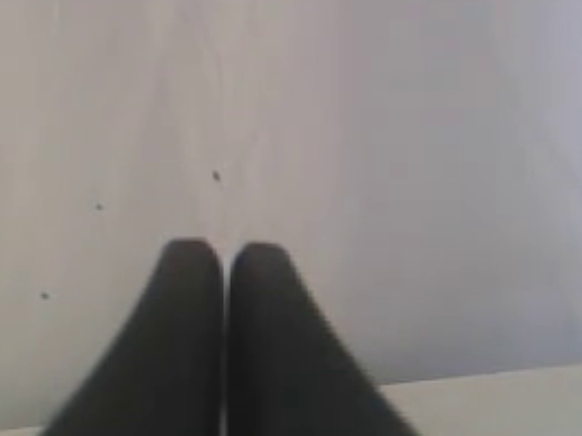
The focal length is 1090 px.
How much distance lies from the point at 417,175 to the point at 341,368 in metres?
0.72

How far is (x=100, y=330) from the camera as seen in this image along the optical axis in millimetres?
883

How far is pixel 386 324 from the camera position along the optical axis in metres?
0.84

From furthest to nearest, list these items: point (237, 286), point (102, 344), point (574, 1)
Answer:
point (102, 344) → point (574, 1) → point (237, 286)

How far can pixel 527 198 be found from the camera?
798 millimetres

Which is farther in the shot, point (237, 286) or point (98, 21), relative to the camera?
point (98, 21)

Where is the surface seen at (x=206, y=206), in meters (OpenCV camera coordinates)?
(-0.064, -0.008, 0.834)

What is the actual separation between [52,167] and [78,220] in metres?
0.05

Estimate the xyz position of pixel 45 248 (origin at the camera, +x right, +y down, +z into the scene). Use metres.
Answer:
(-0.195, 0.025, 0.868)

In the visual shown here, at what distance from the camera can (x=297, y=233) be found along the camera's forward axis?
0.83 metres

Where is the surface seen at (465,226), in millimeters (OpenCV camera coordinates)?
(126, 5, 809)

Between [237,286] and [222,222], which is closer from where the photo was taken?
[237,286]

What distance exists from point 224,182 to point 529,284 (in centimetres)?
23.2

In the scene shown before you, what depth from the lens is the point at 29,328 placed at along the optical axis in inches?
35.16

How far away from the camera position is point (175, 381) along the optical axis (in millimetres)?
88

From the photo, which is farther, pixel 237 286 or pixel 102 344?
pixel 102 344

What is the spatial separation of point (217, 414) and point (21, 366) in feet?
2.77

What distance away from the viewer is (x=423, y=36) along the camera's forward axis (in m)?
0.77

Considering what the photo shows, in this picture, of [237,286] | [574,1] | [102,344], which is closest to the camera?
[237,286]

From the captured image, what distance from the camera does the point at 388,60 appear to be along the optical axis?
0.78 metres

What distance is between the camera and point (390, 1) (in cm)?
76.6

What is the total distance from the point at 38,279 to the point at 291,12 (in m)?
0.30
